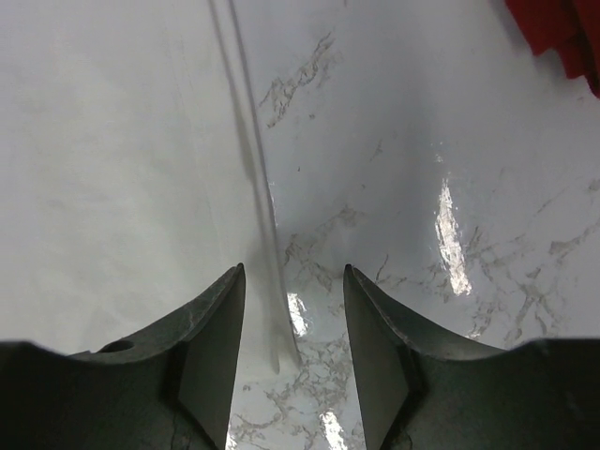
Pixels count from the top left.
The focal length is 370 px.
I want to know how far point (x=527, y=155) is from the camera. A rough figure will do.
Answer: It's about 5 in away.
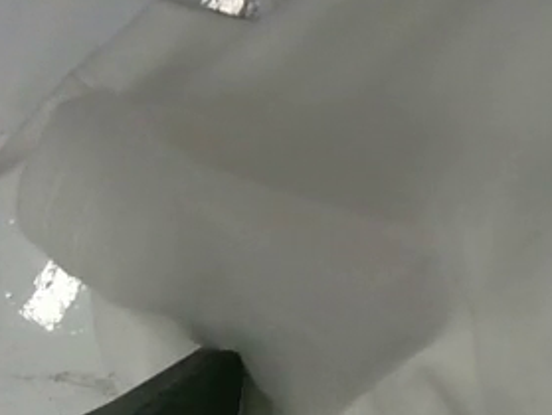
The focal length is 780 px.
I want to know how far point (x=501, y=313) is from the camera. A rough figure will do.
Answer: It's about 8 in away.
